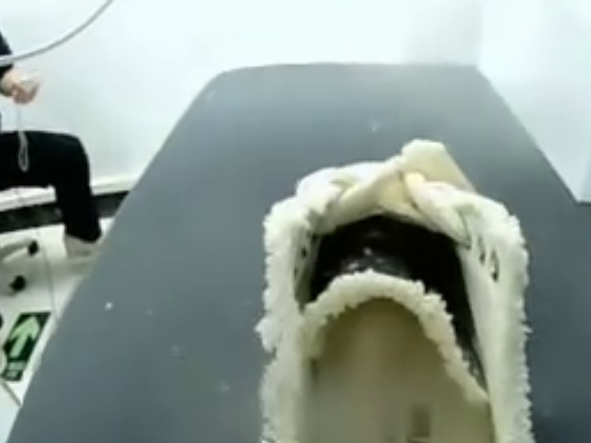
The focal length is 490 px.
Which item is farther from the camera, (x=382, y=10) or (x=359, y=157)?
(x=382, y=10)

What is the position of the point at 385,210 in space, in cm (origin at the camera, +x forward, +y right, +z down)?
(19.8, 3.6, -0.5)

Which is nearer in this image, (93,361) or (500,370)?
(500,370)

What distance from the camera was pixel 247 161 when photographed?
1.355 ft

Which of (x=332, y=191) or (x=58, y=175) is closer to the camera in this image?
(x=332, y=191)

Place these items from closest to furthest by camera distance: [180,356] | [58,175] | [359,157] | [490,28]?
[180,356], [359,157], [490,28], [58,175]

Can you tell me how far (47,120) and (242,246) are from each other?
1.68 m

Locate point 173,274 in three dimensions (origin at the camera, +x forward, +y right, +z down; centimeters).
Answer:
(29.2, -7.5, 3.0)

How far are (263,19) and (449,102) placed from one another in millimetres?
1106

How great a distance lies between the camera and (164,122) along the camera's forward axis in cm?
167.9

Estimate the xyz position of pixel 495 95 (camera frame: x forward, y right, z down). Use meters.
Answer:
(0.544, 0.233, -0.163)

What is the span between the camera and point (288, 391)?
126 mm

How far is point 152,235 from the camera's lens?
0.33m

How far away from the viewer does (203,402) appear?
208 mm

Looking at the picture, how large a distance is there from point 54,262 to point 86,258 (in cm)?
15.2

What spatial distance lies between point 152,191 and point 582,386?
0.34 meters

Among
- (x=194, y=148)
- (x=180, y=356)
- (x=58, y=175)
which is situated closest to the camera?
(x=180, y=356)

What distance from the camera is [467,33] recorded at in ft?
4.62

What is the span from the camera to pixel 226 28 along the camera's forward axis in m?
1.48

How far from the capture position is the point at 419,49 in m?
1.46

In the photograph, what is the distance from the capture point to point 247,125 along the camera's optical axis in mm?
488

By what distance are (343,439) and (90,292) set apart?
19.9cm

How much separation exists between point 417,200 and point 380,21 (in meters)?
1.40
